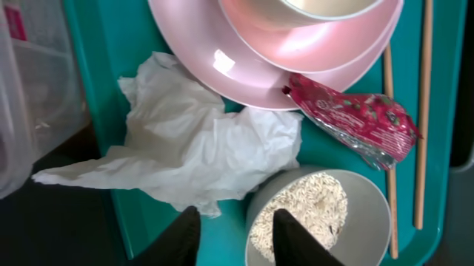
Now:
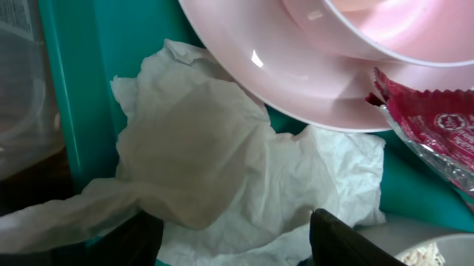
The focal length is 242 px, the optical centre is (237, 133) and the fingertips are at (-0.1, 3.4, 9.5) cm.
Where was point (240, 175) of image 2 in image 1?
[199, 137]
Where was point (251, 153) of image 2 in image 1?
[207, 124]
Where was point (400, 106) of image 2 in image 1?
[299, 95]
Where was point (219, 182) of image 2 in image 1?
[189, 141]
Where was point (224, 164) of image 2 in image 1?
[191, 131]
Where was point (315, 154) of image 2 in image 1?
[248, 125]
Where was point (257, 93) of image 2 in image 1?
[213, 87]
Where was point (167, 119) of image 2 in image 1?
[156, 104]
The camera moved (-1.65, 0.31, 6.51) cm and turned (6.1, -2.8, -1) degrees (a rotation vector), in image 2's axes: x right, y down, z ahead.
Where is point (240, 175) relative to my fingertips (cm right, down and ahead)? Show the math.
Match in image 1: (199, 137)
Lens distortion: small
Without the rotation = (199, 137) rotated by (-6.1, 2.8, 1) degrees = (211, 162)
Disparity in x = 211 - 240 = -29 px
Pixels from centre = 211 - 237 = -26 px
Depth = (focal length × move right - pixels from centre × move ahead) / disparity = (242 × (-1.65) - (-26) × 6.51) / (-29) = (-399.3 - (-169.26)) / (-29) = -230.04 / (-29) = 7.9 cm
Right of the camera = (x - centre x) × depth / focal length = (240 - 237) × 7.9 / 242 = 0.1 cm
Down from the camera = (y - centre y) × depth / focal length = (175 - 133) × 7.9 / 242 = 1.4 cm
From the fingertips = (right, down, depth) - fingertips = (0.1, 1.4, 7.9) - (-0.1, 3.4, 9.5) = (0.2, -2.0, -1.6) cm
Between the fingers? no
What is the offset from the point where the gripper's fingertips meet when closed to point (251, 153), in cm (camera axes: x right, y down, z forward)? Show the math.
Match in image 1: (207, 124)
Lens distortion: small
Without the rotation = (207, 124) rotated by (-6.1, 2.8, 1) degrees = (219, 149)
Disparity in x = 219 - 251 = -32 px
Pixels from centre = 219 - 237 = -18 px
Depth = (focal length × move right - pixels from centre × move ahead) / disparity = (242 × (-1.65) - (-18) × 6.51) / (-32) = (-399.3 - (-117.18)) / (-32) = -282.12 / (-32) = 8.8 cm
Right of the camera = (x - centre x) × depth / focal length = (251 - 237) × 8.8 / 242 = 0.5 cm
Down from the camera = (y - centre y) × depth / focal length = (153 - 133) × 8.8 / 242 = 0.7 cm
From the fingertips = (right, down, depth) - fingertips = (0.5, 0.7, 8.8) - (-0.1, 3.4, 9.5) = (0.6, -2.7, -0.7) cm
Between the fingers? no
